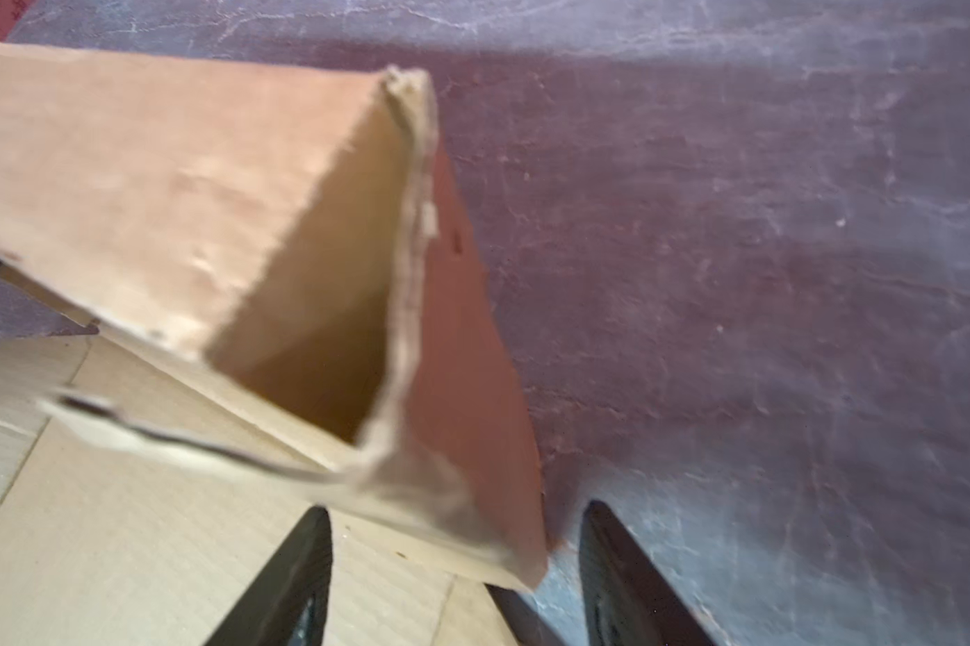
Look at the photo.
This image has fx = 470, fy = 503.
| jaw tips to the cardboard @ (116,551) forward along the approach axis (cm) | 9 |
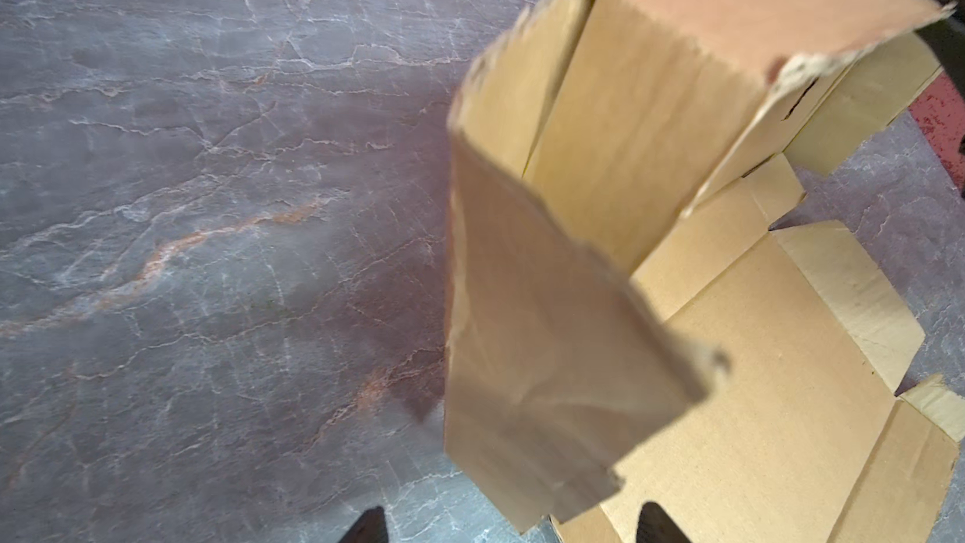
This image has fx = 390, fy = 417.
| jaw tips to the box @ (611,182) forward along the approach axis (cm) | 4 |
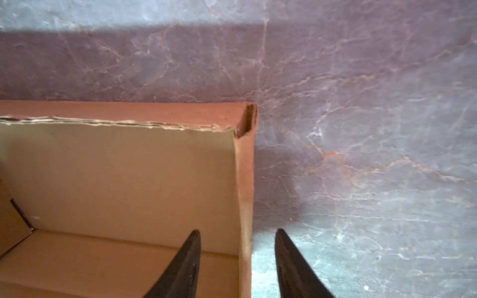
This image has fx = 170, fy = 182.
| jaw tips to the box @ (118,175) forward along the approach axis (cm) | 7 |
